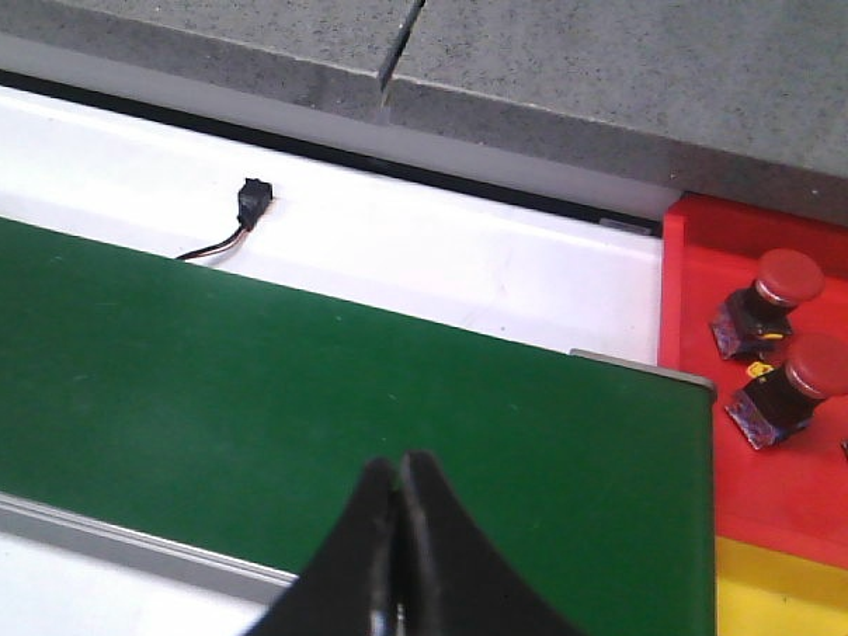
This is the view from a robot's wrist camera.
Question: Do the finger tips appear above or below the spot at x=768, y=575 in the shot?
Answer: above

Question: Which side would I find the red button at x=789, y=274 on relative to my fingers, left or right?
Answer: right

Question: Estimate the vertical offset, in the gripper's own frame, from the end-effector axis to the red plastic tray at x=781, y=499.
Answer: down 16.0 cm

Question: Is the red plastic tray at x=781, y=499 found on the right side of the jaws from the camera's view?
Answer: yes

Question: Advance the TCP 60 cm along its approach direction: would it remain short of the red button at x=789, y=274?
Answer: no

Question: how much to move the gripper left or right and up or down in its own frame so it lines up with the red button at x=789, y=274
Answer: right 22.3 cm, then down 4.2 cm

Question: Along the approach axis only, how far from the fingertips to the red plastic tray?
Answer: ~23.0 cm

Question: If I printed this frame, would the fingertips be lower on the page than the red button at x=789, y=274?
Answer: yes

